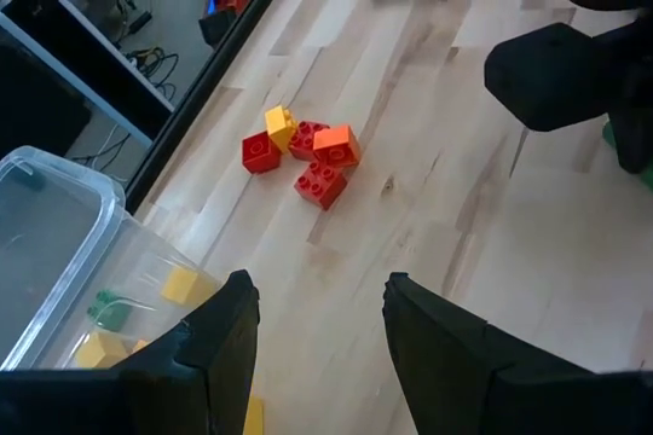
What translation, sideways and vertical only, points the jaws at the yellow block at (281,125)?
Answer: 1.6 centimeters left / 1.5 centimeters up
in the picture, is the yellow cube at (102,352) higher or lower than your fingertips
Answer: Lower
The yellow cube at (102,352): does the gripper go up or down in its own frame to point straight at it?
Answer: Down
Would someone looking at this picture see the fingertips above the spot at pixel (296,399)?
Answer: Yep
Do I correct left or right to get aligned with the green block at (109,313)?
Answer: Left
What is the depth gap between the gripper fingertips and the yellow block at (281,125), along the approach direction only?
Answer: 28.1 centimeters
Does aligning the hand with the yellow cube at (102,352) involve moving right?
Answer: Nope
